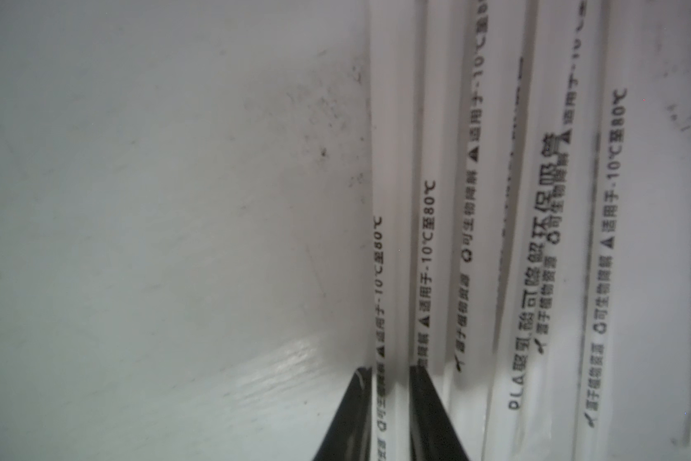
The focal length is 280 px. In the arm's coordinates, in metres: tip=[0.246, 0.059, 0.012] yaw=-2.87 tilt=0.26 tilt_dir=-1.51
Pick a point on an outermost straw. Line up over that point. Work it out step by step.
Outermost straw: at (385, 257)
Spot straight below the gripper: (384, 379)
Offset right in the picture ≈ 0.000 m
Offset up in the picture ≈ 0.041 m
Picture right, in the arm's axes = (cos(yaw), sin(yaw)) = (cos(-2.87), sin(-2.87)) = (-0.963, -0.268)
Picture up, in the arm's axes = (-sin(yaw), cos(yaw)) = (0.268, -0.963)
Move = offset right × picture right + offset up × picture up = 0.000 × (-0.963, -0.268) + 0.041 × (0.268, -0.963) = (0.011, -0.039) m
Goal = tip + move = (0.246, 0.059) + (0.011, -0.039) = (0.257, 0.020) m
Length of the move = √(0.011² + (-0.039)²) = 0.041 m
Lined up before the move (within 0.02 m)? 0.041 ≥ 0.02, so no
